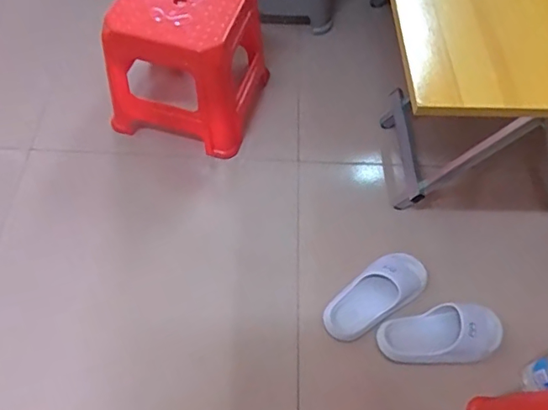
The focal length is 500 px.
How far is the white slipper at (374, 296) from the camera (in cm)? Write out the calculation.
Edge pixels: (325, 329), (422, 263)
Real size across the line of sight ≈ 22.3 cm
Apparent size = √((422 − 325)² + (329 − 263)²) = 117 px
Distance = focal length × real size ÷ apparent size = 500 × 22.3 ÷ 117 = 95.3 cm
